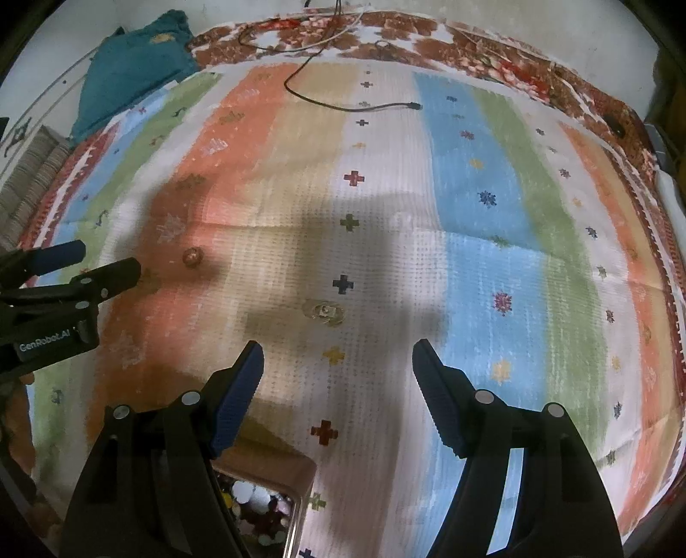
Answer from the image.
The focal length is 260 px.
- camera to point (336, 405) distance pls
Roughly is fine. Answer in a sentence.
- Relative to the camera, point (336, 405) sits at a depth of 7 in.
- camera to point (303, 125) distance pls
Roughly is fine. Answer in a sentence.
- Relative to the camera, point (303, 125) sits at a depth of 11 in.
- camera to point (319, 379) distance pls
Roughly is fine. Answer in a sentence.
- Relative to the camera, point (319, 379) sits at a depth of 7 in.
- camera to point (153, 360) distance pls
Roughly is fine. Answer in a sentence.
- Relative to the camera, point (153, 360) sits at a depth of 7 in.
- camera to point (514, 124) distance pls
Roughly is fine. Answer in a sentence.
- Relative to the camera, point (514, 124) sits at a depth of 12 in.
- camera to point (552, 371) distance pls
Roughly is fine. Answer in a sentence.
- Relative to the camera, point (552, 371) sits at a depth of 7 in.
